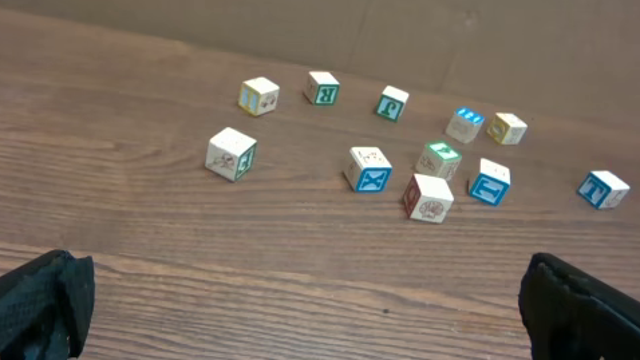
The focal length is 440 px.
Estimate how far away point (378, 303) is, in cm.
29.9
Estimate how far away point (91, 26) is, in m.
0.573
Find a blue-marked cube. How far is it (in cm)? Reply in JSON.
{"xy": [604, 189], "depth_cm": 46.4}
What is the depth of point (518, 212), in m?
0.434
